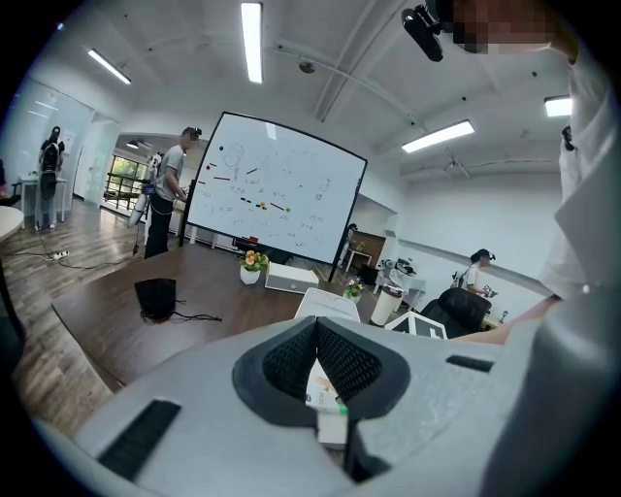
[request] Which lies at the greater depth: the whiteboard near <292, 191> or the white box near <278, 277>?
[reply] The whiteboard.
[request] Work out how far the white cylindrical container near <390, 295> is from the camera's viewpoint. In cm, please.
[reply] ~53.1 cm.
